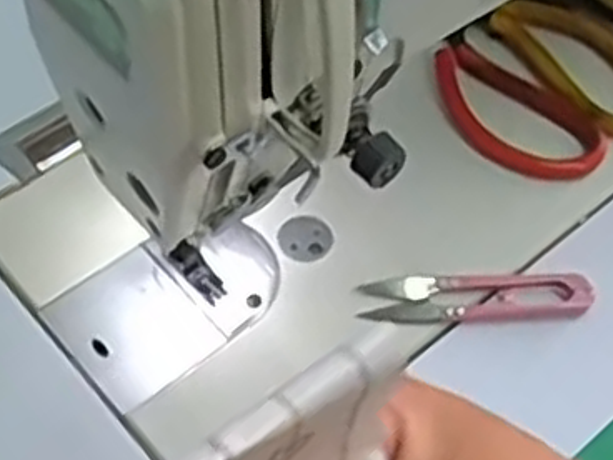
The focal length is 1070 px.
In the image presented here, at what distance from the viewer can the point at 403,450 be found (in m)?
0.218

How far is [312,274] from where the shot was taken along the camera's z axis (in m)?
0.474

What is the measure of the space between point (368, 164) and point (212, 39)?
8.3cm

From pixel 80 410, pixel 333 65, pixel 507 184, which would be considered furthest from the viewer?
pixel 507 184

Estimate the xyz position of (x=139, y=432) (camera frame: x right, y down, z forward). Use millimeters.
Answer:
(-67, 81, 432)

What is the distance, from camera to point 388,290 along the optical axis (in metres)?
0.465

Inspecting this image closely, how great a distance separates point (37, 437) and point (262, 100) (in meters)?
0.177

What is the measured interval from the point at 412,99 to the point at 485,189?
0.192 feet

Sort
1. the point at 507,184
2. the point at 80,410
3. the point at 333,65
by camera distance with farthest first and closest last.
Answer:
the point at 507,184 → the point at 80,410 → the point at 333,65

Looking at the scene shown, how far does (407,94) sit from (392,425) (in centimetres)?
32.5

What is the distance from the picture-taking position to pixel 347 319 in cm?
46.1

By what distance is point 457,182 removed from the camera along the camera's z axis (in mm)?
506

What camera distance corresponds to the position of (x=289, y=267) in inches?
18.73

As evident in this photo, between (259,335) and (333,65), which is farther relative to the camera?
(259,335)

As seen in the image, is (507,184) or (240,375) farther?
(507,184)

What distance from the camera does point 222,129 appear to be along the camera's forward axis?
0.324m

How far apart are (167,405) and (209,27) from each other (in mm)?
197

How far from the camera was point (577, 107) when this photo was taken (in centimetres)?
52.4

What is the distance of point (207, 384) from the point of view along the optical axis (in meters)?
0.444

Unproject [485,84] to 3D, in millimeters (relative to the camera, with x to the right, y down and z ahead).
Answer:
(90, -73, 534)

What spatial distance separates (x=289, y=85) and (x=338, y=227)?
0.159m

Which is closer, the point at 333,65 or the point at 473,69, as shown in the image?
the point at 333,65

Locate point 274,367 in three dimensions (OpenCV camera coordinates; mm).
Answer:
(-13, 58, 451)
